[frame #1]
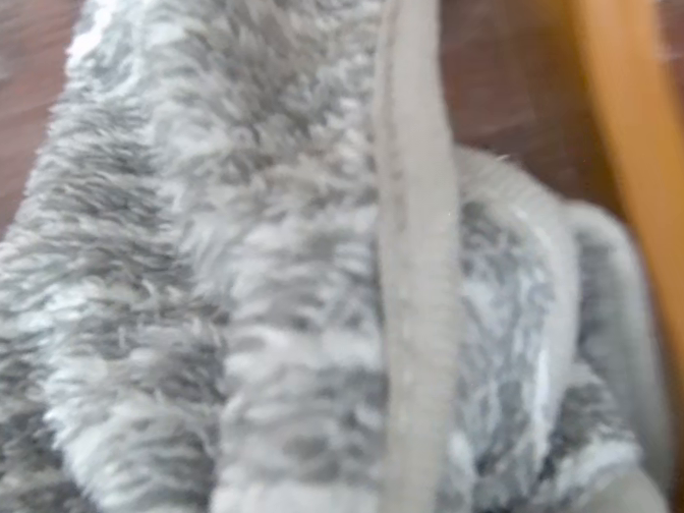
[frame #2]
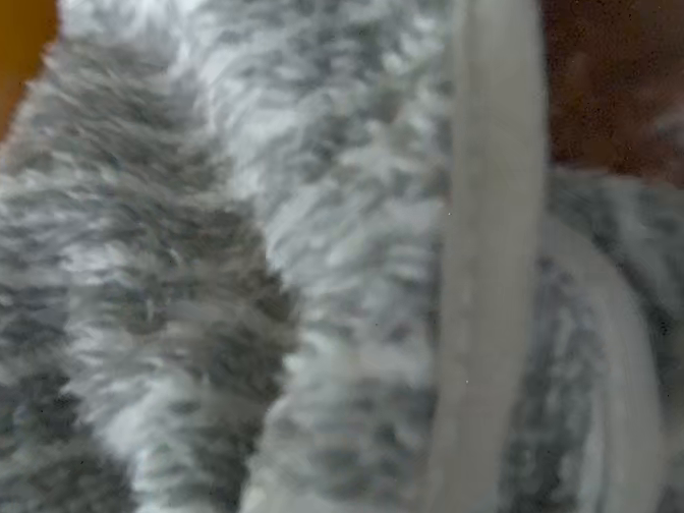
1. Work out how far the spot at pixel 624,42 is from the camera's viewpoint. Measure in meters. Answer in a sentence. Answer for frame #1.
The spot at pixel 624,42 sits about 0.109 m away.
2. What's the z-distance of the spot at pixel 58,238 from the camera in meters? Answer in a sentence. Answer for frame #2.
It's roughly 0.092 m from the lens.
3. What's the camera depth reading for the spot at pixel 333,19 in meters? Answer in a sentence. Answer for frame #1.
The depth is 0.111 m.
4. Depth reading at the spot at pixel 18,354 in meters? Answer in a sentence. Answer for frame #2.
Its depth is about 0.089 m.
